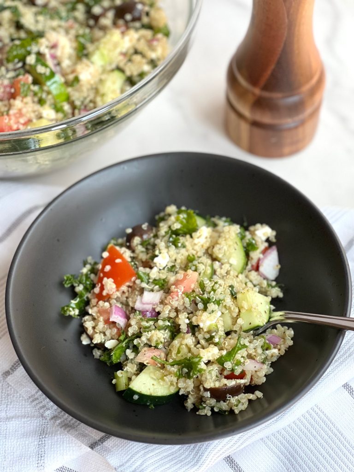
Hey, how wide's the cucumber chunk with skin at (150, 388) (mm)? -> about 23 millimetres
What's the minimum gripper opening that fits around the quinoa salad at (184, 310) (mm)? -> about 140 millimetres
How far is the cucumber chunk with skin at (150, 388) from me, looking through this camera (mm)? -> about 488 millimetres
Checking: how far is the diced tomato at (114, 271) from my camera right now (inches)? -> about 21.1 inches
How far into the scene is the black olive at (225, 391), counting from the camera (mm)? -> about 481 millimetres
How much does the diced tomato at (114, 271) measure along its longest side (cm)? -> about 3.2 centimetres
